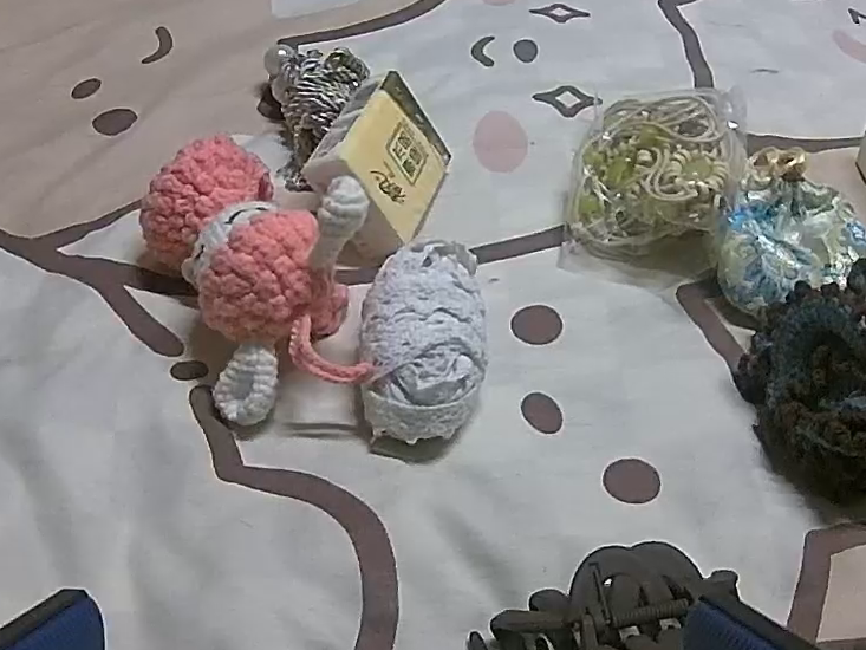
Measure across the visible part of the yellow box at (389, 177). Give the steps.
Actual size ~ 6.0 cm
Edge pixels: (341, 112), (422, 222)
Size in pixels = sqrt((422 - 341)**2 + (222 - 112)**2) = 137 px
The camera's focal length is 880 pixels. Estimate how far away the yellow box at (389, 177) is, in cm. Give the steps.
Distance from the camera = focal length * actual size / size in pixels = 880 * 6.0 / 137 = 38.5 cm
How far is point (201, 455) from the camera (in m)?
0.319
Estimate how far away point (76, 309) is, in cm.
36.2
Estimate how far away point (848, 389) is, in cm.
28.4
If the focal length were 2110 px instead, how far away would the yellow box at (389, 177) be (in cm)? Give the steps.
Distance from the camera = focal length * actual size / size in pixels = 2110 * 6.0 / 137 = 92.4 cm
